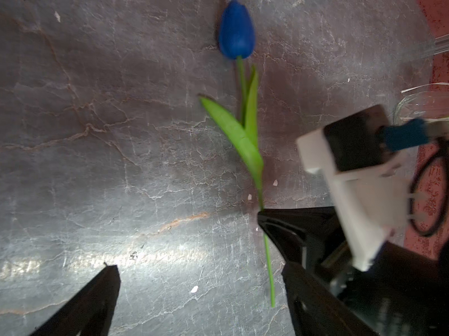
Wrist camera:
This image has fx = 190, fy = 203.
left-right and up-down from the gripper's centerline to the blue tulip	Right by 1.3 in; up by 4.5 in.
claw tip to the stem located at [238, 58] distance	7.6 in.
camera range to the blue tulip	7.0 in.
